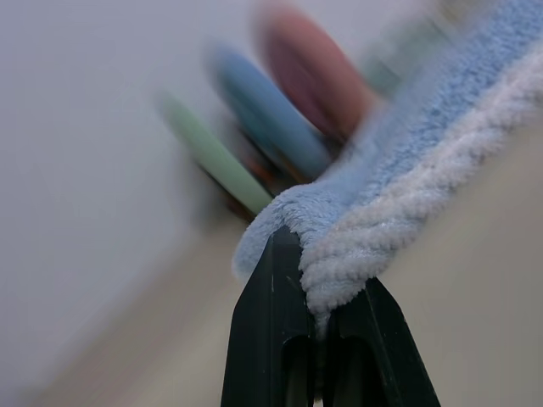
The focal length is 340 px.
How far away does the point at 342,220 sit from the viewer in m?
0.075

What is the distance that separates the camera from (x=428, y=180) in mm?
69

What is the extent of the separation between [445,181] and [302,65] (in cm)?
35.1

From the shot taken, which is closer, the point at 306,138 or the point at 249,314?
the point at 249,314

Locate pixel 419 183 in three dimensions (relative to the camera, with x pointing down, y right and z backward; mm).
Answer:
(-5, 31, -70)

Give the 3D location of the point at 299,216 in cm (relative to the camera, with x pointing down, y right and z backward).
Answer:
(0.3, 0.8, -8.8)

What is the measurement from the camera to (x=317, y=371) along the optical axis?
65 millimetres

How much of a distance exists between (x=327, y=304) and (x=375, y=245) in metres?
0.016

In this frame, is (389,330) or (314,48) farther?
(314,48)

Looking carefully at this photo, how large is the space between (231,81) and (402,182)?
32.5 centimetres

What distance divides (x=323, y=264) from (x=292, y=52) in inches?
14.37

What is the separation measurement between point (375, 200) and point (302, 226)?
0.059 ft

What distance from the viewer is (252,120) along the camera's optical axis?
0.398 metres

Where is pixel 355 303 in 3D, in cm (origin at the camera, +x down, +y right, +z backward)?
(1.8, 1.6, -6.2)

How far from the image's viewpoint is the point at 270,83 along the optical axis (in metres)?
0.349

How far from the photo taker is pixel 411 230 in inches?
2.65

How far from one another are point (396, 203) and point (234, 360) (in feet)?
0.143

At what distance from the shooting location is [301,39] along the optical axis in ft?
1.196

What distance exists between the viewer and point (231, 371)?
0.055m

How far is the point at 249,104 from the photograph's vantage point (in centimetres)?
36.8
